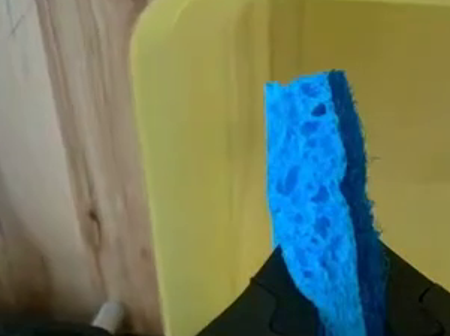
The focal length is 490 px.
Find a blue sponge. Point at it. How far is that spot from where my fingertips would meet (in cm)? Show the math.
Where the fingertips would meet: pixel (335, 247), depth: about 11.0 cm
Blue sponge: pixel (322, 215), depth: about 7.4 cm
Ahead = object depth - fingertip depth = 7.4 - 11.0 = -3.6 cm
Right of the fingertips: about -0.5 cm
Down from the fingertips: about -1.1 cm
Distance = sqrt(ahead^2 + right^2 + down^2) = sqrt((-3.6)^2 + (-0.5)^2 + (-1.1)^2) = 3.8 cm
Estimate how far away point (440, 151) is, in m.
0.18
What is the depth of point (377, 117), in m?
0.18
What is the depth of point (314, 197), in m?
0.08
